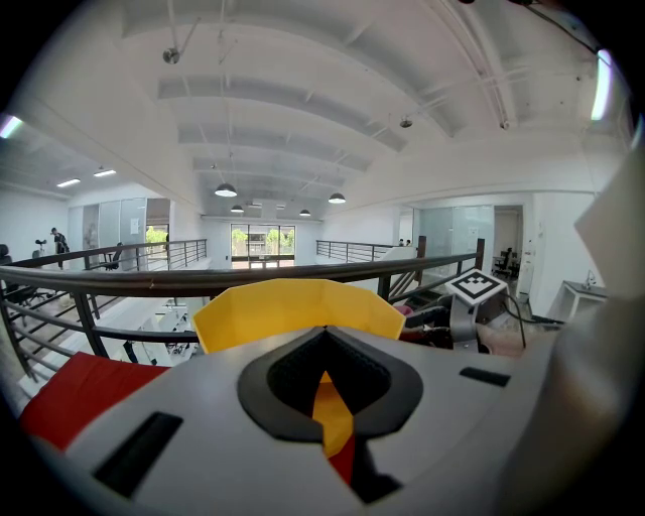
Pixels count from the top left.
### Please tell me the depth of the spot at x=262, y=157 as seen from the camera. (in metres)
3.420 metres

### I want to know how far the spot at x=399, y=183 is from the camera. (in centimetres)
357.5 centimetres

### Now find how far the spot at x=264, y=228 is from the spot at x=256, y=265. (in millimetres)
1563 millimetres

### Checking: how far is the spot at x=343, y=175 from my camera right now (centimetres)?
463.2 centimetres

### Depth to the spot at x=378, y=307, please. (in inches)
8.0 inches

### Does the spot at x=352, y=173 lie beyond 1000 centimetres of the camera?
no

